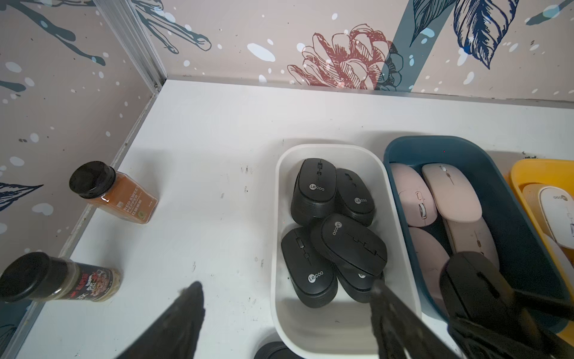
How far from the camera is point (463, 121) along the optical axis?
43.0 centimetres

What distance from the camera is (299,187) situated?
28.2cm

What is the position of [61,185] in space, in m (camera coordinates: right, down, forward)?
(-0.379, 0.017, 0.340)

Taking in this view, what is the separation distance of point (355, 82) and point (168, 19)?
0.434m

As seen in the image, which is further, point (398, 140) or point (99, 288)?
point (398, 140)

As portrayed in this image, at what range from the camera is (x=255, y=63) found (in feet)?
1.583

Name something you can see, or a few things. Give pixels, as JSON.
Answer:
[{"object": "yellow bin", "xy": [528, 166]}]

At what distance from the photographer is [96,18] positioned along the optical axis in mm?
371

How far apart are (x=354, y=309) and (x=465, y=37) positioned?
0.521 m

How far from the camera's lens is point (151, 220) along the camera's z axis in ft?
1.064

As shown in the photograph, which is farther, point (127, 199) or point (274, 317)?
point (127, 199)

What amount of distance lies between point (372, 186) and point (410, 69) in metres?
0.322

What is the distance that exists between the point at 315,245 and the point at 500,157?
16.19 inches

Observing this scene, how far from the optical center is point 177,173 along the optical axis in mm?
366

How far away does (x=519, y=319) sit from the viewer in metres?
0.144

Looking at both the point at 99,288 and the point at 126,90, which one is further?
the point at 126,90

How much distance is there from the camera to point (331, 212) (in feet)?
0.929

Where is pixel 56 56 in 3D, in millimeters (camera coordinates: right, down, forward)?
(-363, -176, 318)
